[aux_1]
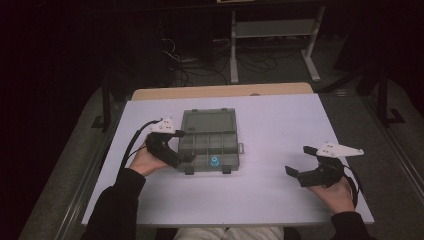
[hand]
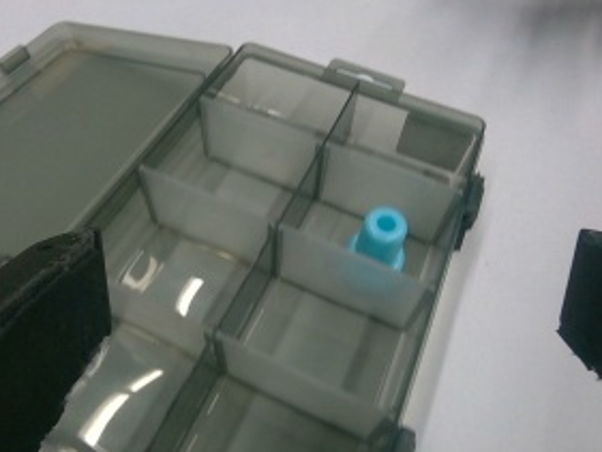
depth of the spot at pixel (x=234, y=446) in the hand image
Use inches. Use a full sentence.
As far as I can tell, the spot at pixel (x=234, y=446) in the hand image is 6.8 inches from the camera.

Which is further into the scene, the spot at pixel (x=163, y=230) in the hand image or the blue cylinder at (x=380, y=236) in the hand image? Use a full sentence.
Of the spot at pixel (x=163, y=230) in the hand image and the blue cylinder at (x=380, y=236) in the hand image, the one farther from the camera is the spot at pixel (x=163, y=230) in the hand image.

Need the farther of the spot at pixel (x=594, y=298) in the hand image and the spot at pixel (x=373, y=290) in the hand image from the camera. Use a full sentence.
Out of the spot at pixel (x=594, y=298) in the hand image and the spot at pixel (x=373, y=290) in the hand image, the one further from the camera is the spot at pixel (x=373, y=290) in the hand image.

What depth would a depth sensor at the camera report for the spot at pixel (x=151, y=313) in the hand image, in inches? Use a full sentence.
From the lens, the spot at pixel (x=151, y=313) in the hand image is about 6.8 inches away.

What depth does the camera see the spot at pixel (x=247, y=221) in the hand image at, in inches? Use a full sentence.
The z-distance from the camera to the spot at pixel (x=247, y=221) in the hand image is 7.4 inches.

